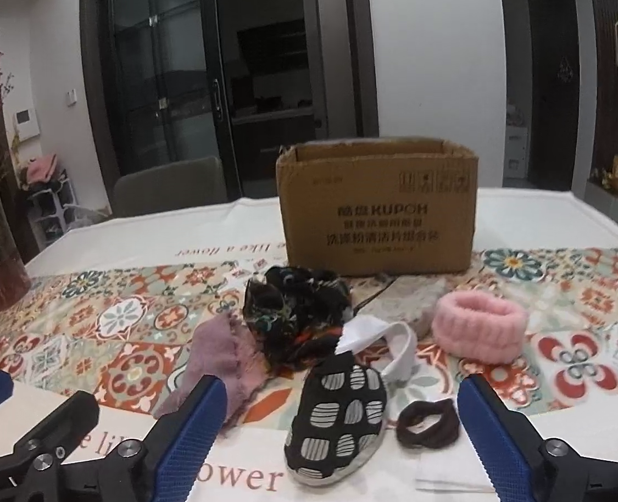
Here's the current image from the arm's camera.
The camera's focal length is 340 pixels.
Along the viewing direction, how far away is the dark patterned fabric at (298, 314)? (Use 'not visible' if it's out of view.) Answer: 339 mm
What's the depth of the mauve cloth in this frame? (Use 'not visible' if it's out of view.) Answer: 291 mm
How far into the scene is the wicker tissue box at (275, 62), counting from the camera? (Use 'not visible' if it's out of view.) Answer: not visible
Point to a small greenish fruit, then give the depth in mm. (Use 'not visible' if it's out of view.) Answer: not visible
